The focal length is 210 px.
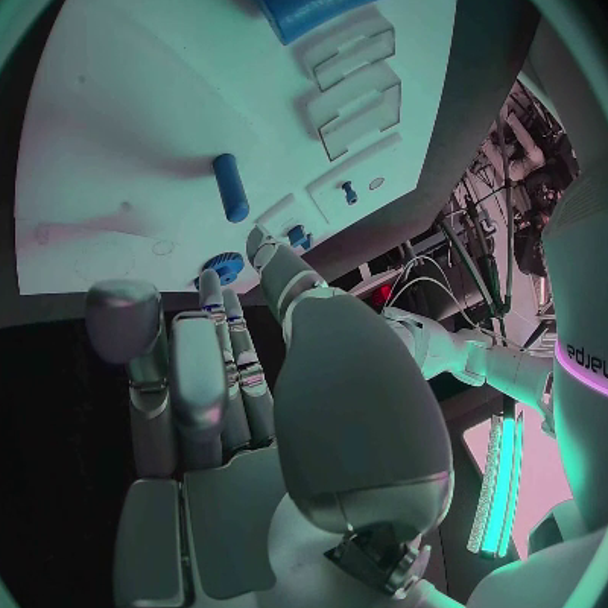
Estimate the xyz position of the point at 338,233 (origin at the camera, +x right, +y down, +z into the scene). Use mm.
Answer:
(65, -108, 381)

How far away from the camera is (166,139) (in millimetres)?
96

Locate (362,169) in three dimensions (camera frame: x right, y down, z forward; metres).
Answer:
(0.067, -0.123, 0.212)

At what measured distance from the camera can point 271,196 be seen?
20.4 cm

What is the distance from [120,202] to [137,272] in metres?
0.10

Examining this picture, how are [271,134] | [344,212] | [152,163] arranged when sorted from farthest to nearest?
[344,212] → [271,134] → [152,163]

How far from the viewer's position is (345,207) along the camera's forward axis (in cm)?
28.7

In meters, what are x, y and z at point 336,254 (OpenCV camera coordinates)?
(0.082, -0.099, 0.506)

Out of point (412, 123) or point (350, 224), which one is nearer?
point (412, 123)

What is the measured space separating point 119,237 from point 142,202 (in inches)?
1.57

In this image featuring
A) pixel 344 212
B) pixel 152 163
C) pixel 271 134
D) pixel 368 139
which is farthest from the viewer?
pixel 344 212

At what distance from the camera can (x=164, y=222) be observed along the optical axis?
153 millimetres

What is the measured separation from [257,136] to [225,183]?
4.3 centimetres

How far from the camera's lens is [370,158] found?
7.78 inches

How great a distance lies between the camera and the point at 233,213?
11.9 cm

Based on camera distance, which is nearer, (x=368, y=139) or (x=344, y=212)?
(x=368, y=139)

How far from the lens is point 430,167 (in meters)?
0.28

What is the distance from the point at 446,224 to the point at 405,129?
1.925ft

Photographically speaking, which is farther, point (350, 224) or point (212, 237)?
point (350, 224)

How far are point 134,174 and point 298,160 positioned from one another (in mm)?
136

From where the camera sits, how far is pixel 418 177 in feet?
0.96

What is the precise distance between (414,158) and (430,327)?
0.24 meters

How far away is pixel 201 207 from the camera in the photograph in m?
0.17
